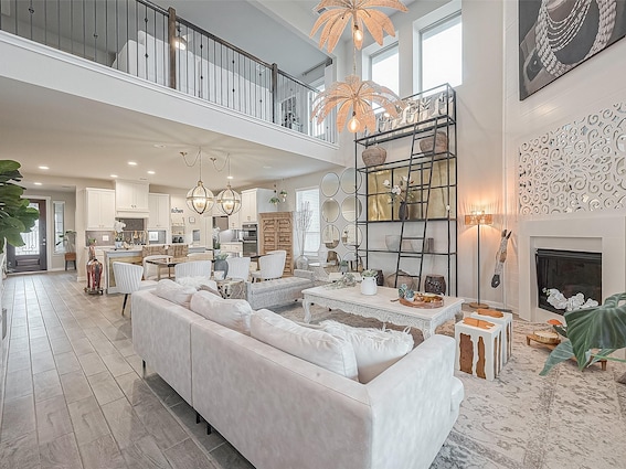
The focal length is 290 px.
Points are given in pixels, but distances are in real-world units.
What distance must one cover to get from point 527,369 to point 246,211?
704cm

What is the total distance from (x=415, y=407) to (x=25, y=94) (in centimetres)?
441

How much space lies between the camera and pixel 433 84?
533 cm

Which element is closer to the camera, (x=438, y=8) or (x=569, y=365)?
(x=569, y=365)

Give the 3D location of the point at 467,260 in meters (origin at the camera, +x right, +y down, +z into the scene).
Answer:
(2.62, 0.44, 4.74)

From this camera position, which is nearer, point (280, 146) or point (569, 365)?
point (569, 365)

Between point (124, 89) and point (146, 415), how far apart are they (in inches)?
131

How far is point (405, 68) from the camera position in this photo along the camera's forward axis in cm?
551

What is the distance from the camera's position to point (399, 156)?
18.3 ft

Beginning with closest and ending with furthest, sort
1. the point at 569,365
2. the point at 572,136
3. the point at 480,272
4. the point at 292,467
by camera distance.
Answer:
the point at 292,467, the point at 569,365, the point at 572,136, the point at 480,272

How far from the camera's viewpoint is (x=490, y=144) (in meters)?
4.41

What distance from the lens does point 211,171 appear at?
693 centimetres

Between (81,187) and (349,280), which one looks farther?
(81,187)

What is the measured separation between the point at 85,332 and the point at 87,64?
3.09m

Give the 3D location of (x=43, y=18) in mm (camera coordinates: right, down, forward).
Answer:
(-5134, -4145, 5785)

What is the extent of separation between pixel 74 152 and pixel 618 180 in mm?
7595

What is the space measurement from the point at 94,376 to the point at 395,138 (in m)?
5.51

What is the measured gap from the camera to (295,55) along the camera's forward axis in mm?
7157

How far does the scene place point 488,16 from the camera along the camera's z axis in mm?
4379

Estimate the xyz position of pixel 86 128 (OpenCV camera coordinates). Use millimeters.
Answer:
(-3028, -1427, 4035)

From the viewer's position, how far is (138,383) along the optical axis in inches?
96.4

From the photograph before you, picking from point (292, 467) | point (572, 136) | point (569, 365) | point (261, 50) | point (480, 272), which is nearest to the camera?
point (292, 467)

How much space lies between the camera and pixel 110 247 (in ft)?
23.8
